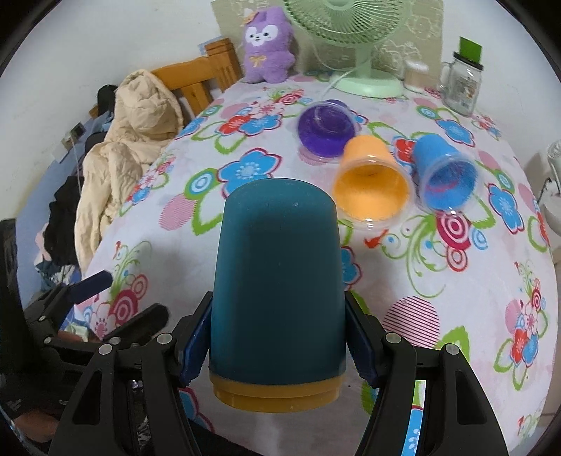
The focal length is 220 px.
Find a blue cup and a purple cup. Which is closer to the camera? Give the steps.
Blue cup: at (277, 320), depth ≈ 7.8 cm
Purple cup: at (328, 125), depth ≈ 26.6 cm
Depths: 7.8 < 26.6
Closer to the camera: blue cup
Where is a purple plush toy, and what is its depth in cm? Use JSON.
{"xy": [273, 64], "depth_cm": 38.9}
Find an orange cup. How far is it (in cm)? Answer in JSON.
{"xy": [372, 189], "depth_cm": 21.2}
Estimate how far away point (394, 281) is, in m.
0.169
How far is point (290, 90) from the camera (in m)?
0.395
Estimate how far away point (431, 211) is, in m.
0.193
